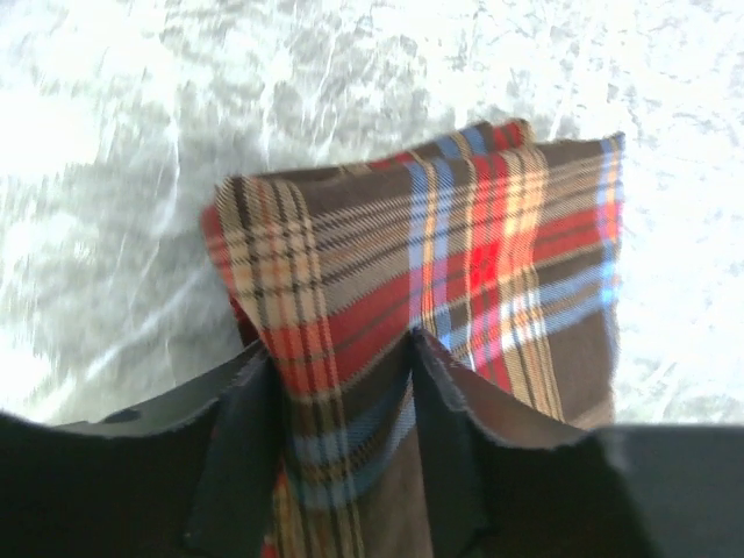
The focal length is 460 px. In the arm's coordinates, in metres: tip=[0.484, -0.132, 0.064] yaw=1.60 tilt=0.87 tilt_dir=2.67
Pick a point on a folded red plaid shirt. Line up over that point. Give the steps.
Folded red plaid shirt: pixel (465, 233)
Going straight down, the gripper lands at: (352, 336)
Error right in the image: about 0.047 m
Error up in the image: about 0.033 m
Image right, in the arm's axes = (cos(yaw), sin(yaw)) = (cos(1.60), sin(1.60)) = (-0.029, 1.000)
Image up, in the arm's axes = (-sin(yaw), cos(yaw)) = (-1.000, -0.029)
Move = error right * image right + error up * image up = 0.047 * (-0.029, 1.000) + 0.033 * (-1.000, -0.029) = (-0.034, 0.046) m
Goal = tip + move = (0.484, -0.132) + (-0.034, 0.046) = (0.450, -0.086) m
Length of the move = sqrt((-0.034)^2 + 0.046^2) = 0.057 m
Lined up before moving (within 0.02 m)? 0.057 >= 0.02, so no
